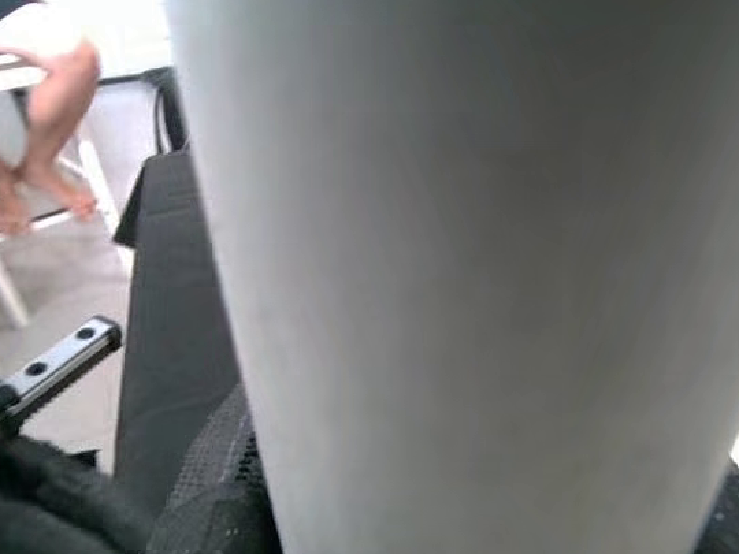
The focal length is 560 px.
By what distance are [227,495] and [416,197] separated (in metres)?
0.040

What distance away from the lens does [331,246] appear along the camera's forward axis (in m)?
0.049

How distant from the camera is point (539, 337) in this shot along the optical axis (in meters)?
0.050

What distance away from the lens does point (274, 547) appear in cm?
6.4

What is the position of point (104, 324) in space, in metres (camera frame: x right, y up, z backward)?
(-0.093, -0.017, -0.199)

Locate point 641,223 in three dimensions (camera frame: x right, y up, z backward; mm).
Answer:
(22, 4, -44)

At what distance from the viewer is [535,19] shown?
39 mm

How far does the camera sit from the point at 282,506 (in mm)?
63

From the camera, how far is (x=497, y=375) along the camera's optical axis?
2.04 inches

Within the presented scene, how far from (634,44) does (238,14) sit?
30 millimetres

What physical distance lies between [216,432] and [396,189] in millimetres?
41

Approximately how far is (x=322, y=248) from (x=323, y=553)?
3.6cm

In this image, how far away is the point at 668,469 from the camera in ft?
0.191

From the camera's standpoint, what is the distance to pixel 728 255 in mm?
46

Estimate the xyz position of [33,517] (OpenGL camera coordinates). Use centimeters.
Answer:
(-8.8, -6.3, -15.1)

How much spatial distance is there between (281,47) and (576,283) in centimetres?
3.1

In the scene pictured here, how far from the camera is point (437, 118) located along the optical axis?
4.3 centimetres
